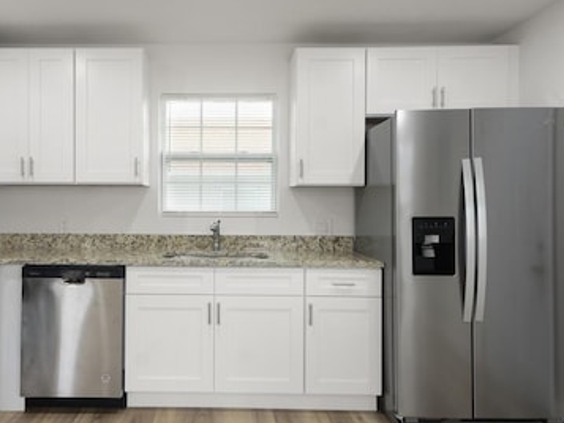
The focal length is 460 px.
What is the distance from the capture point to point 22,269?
9.22 feet

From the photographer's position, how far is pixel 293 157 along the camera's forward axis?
337 centimetres

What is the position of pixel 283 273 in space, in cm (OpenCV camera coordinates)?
(-1, 40, 307)

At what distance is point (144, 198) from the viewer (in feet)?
11.8

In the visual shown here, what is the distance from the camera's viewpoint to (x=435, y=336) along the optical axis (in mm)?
2919

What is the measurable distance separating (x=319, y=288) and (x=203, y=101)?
68.0 inches

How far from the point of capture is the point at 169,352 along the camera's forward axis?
2986 mm

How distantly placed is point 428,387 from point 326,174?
1.46 metres

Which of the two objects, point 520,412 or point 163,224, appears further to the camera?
point 163,224

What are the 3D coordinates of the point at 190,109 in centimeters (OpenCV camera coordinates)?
(-75, -83, 365)

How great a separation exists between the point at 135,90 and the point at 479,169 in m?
2.28

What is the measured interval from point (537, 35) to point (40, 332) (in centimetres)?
378

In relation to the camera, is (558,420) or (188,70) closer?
(558,420)

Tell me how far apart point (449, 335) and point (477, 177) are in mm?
935

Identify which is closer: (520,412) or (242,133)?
(520,412)

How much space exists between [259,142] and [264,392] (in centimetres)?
185

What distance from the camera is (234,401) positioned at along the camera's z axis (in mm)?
3070

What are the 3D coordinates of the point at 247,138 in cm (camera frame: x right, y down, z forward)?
(-30, -60, 372)

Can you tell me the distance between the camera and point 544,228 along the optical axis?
9.65ft

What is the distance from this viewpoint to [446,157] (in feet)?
9.44

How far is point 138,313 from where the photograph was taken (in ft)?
9.67
